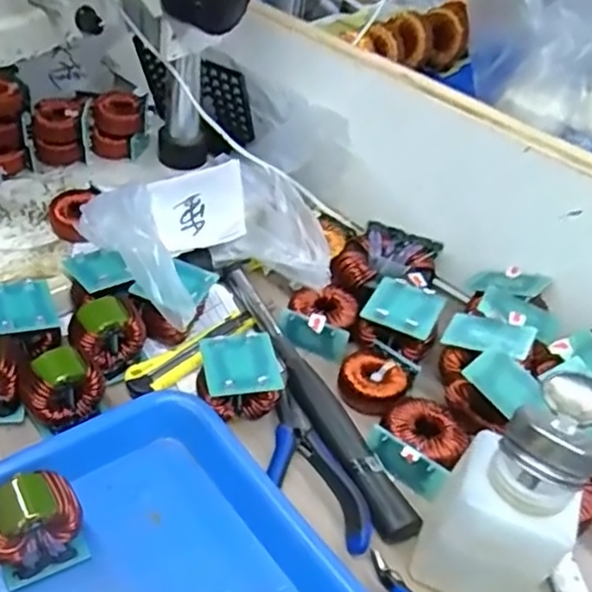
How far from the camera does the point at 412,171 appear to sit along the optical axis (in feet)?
1.760

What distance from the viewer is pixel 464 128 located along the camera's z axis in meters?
0.494

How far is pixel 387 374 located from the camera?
44.3 cm

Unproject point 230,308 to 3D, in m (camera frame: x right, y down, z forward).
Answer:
(-0.051, 0.011, 0.493)

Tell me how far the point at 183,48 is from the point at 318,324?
0.744 feet

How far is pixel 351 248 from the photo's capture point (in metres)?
0.516

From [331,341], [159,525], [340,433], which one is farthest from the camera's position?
[331,341]

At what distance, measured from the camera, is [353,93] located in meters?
0.561

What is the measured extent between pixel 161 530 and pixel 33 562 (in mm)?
73

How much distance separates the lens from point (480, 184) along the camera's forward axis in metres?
0.494

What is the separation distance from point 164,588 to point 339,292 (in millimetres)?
250

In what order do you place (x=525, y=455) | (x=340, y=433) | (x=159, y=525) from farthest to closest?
1. (x=340, y=433)
2. (x=159, y=525)
3. (x=525, y=455)

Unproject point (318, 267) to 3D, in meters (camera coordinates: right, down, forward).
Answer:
(0.013, -0.017, 0.473)

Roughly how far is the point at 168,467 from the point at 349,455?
109 millimetres

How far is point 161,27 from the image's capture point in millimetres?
472

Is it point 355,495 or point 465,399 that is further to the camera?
point 465,399

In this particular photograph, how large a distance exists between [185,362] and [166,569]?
0.484 ft

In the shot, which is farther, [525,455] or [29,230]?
[29,230]

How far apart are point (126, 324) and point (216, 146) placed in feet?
0.781

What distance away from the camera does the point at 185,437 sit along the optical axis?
38.4 cm

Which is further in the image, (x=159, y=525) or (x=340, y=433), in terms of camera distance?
(x=340, y=433)

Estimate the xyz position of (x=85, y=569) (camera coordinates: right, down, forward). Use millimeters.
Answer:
(-112, 146, 315)

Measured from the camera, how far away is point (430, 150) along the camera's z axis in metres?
0.521
